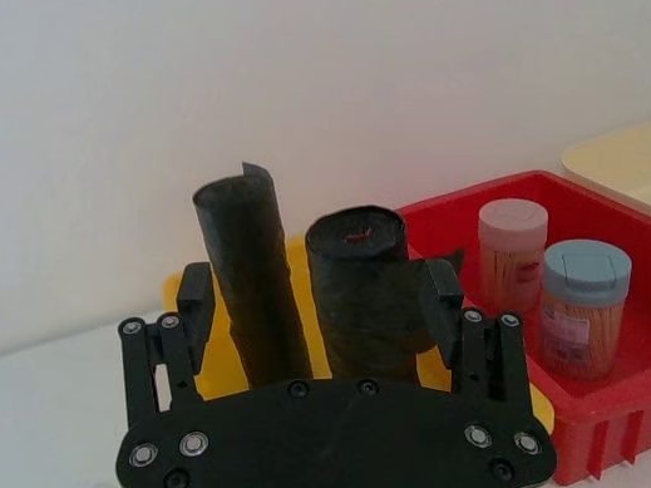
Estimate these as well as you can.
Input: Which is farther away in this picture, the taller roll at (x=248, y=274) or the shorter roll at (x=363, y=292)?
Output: taller roll
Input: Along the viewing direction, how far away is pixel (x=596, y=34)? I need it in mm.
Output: 516
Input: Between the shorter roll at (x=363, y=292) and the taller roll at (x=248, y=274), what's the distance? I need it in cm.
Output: 10.1
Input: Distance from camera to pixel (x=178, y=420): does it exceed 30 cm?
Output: no
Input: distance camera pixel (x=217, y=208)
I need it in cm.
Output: 27.3
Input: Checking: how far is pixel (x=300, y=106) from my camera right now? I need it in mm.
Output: 448
